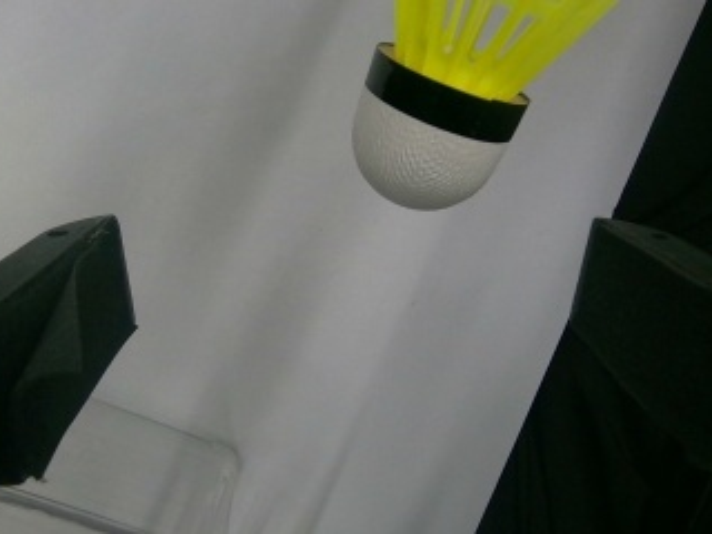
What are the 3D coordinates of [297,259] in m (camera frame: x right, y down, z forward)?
(-0.025, -0.003, 0.198)

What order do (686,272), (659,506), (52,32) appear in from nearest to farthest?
1. (686,272)
2. (52,32)
3. (659,506)

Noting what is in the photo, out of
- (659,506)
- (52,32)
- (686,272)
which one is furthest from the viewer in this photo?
(659,506)

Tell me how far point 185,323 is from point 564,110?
0.19m

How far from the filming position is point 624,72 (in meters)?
0.22

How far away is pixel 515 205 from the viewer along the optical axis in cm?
21.4

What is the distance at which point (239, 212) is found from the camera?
0.19 meters

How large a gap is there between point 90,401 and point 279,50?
0.525 ft

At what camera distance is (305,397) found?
0.20 m

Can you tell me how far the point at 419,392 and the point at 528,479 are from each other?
128mm

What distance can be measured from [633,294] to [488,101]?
38 mm

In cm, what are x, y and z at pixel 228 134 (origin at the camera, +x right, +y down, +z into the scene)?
(-5.1, -5.3, 19.0)

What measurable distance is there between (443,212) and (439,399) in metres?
0.08

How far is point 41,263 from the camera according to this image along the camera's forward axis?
6.8 centimetres

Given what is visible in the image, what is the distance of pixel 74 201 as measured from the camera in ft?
0.59

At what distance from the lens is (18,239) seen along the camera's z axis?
0.18 meters

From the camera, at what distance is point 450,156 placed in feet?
0.26

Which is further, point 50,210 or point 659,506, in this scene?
point 659,506

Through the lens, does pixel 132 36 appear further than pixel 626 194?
No

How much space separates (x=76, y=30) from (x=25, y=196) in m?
0.07

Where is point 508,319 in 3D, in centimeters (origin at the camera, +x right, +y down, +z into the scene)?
(6.7, 2.3, 21.7)

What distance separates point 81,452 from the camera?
7.30 inches

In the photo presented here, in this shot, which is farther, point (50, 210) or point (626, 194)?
point (626, 194)
